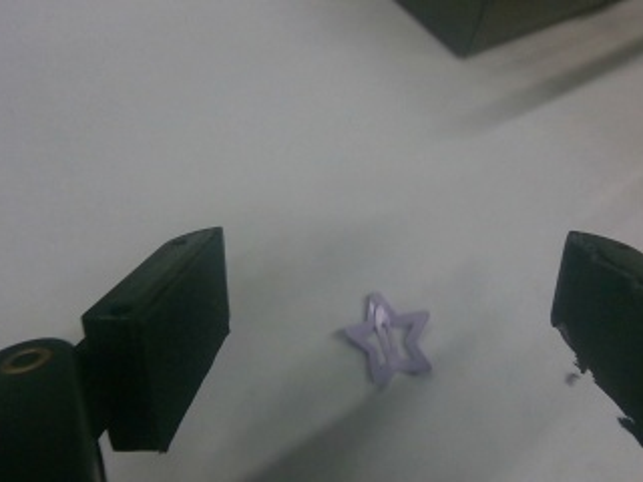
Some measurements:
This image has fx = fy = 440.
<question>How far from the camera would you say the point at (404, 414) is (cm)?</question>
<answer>12.9 centimeters</answer>
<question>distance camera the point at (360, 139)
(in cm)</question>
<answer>18.5 centimeters</answer>
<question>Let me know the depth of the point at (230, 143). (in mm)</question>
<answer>178 millimeters</answer>
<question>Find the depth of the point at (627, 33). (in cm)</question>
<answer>24.8 centimeters</answer>
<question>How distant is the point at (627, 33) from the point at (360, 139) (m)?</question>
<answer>0.197 meters</answer>
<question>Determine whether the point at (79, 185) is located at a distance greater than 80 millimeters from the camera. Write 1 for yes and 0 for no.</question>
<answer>1</answer>
